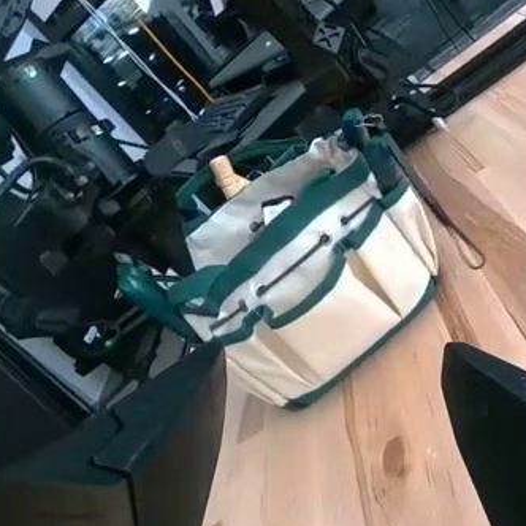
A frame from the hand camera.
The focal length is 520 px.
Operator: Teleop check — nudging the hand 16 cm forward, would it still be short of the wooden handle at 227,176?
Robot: Yes.
